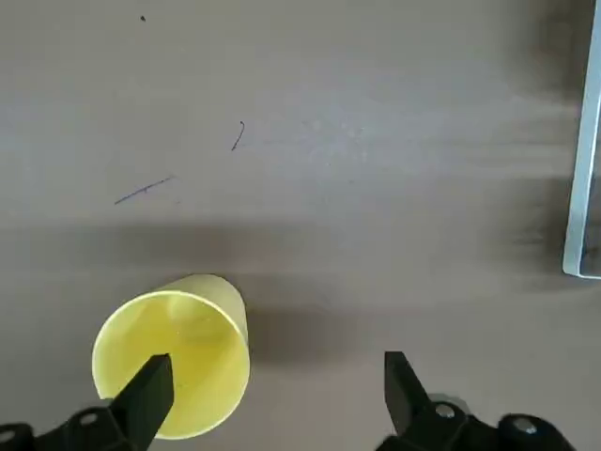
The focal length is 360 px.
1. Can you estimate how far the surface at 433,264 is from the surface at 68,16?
0.299 metres
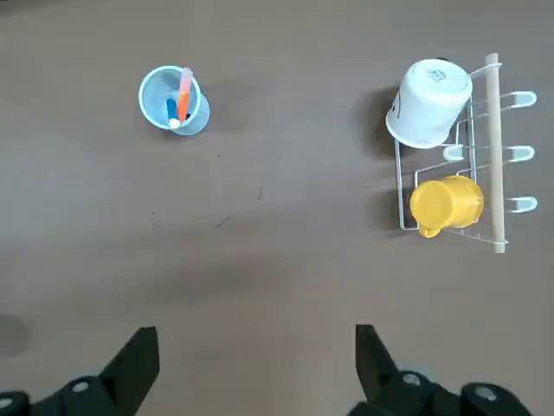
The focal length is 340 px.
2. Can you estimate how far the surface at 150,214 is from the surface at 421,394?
0.577 metres
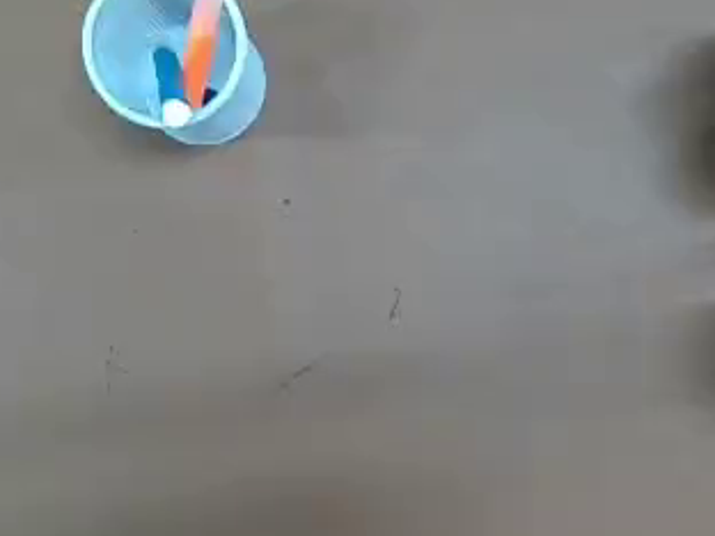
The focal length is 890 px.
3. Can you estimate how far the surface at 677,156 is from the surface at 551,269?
0.110 metres
